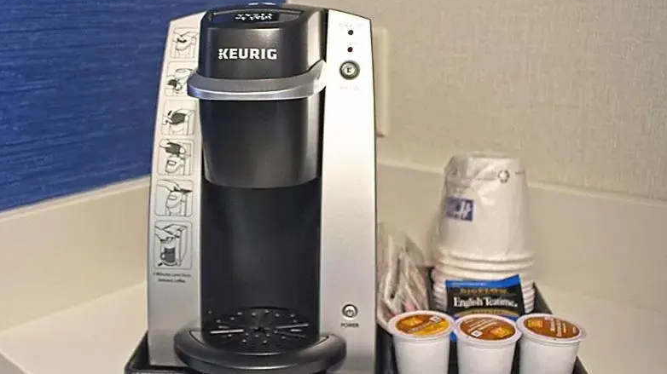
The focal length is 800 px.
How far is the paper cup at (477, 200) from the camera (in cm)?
87.3
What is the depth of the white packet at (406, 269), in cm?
86.9
